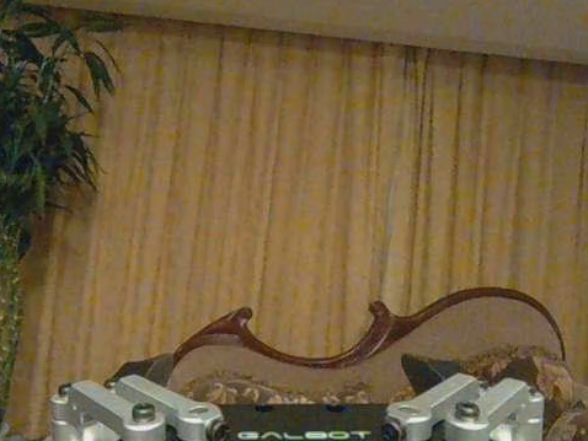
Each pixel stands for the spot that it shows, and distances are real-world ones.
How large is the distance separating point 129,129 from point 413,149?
1.509 metres

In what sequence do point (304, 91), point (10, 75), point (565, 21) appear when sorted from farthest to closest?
point (304, 91) > point (565, 21) > point (10, 75)

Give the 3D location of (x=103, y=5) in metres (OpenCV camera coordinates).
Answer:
(-0.965, -1.091, 2.458)

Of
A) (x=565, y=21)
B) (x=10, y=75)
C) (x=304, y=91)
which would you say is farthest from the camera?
(x=304, y=91)

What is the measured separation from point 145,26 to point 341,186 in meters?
1.343

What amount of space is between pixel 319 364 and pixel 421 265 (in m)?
0.908

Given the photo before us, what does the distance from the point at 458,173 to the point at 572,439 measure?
5.002 ft

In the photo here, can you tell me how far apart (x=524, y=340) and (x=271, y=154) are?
1.472m

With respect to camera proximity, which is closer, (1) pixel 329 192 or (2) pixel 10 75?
(2) pixel 10 75

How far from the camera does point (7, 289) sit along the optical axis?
5.964 feet

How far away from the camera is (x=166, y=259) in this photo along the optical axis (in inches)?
97.90

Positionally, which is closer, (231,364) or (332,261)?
(231,364)

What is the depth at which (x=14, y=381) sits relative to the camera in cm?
230.3

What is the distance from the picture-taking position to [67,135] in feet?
6.168

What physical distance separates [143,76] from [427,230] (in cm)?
170.7

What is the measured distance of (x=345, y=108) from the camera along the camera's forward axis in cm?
264.1

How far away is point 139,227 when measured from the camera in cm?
248.3

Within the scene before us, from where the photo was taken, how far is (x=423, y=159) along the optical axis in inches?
104.66

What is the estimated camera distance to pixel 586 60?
2691 millimetres

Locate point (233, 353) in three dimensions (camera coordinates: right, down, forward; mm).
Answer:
(-246, 536, 1912)

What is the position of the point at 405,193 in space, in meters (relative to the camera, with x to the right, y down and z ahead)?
(0.584, -0.140, 2.616)

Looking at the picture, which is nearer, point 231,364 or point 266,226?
point 231,364

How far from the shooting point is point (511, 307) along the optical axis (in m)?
2.055
